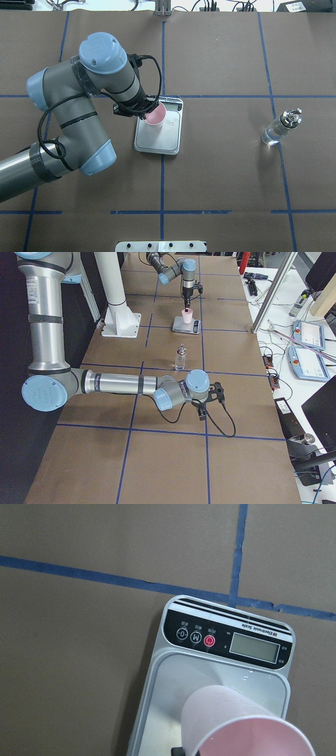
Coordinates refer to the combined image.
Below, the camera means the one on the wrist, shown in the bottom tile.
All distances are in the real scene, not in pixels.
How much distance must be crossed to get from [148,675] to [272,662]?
13.3 centimetres

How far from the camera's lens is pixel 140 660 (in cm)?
25.9

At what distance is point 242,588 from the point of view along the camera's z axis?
27.6 cm

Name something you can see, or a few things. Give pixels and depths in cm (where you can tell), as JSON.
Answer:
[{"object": "scale", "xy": [210, 637], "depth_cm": 24.9}, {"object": "cup", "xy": [239, 721]}]

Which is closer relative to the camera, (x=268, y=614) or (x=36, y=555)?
(x=36, y=555)

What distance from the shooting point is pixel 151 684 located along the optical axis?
0.744ft

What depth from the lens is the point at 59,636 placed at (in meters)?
0.246

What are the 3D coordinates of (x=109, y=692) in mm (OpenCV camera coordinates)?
(-62, 64, 254)

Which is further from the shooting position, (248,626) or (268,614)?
(268,614)

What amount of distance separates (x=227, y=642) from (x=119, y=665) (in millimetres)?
116

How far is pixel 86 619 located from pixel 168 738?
0.142m

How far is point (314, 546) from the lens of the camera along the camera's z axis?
0.291 metres

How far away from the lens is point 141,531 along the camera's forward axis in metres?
0.258

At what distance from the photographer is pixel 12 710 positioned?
0.785ft

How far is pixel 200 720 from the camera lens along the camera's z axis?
0.174 m

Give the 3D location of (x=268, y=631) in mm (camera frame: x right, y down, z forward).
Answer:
(106, 0, 259)

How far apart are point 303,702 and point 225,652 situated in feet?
0.411

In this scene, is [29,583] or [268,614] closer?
[29,583]
